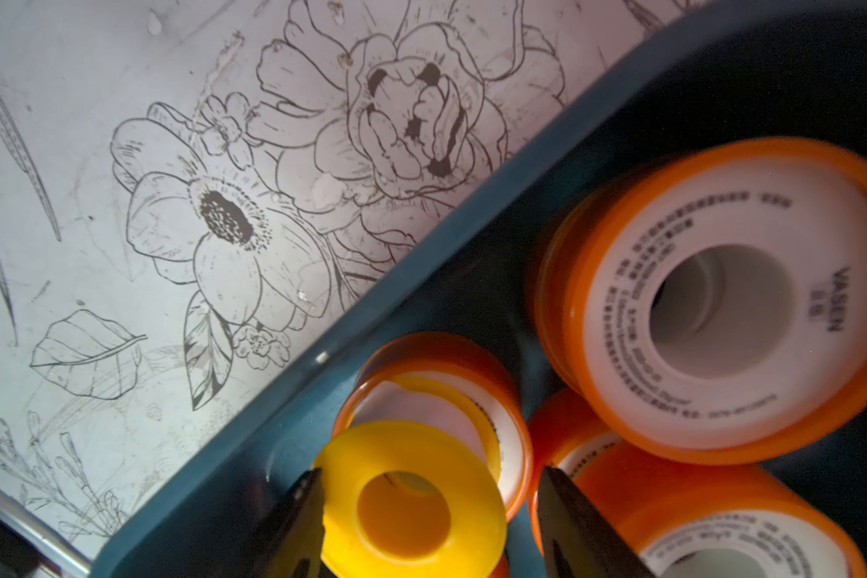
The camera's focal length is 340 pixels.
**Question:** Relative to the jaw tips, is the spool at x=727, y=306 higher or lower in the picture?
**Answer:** Higher.

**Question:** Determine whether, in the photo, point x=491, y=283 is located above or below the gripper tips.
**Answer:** Above.

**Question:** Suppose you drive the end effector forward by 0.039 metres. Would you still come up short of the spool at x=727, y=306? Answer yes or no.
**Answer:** No.

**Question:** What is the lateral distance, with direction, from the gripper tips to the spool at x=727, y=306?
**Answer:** Right 79 millimetres.

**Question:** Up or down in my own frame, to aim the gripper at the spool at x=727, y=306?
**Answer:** Up.

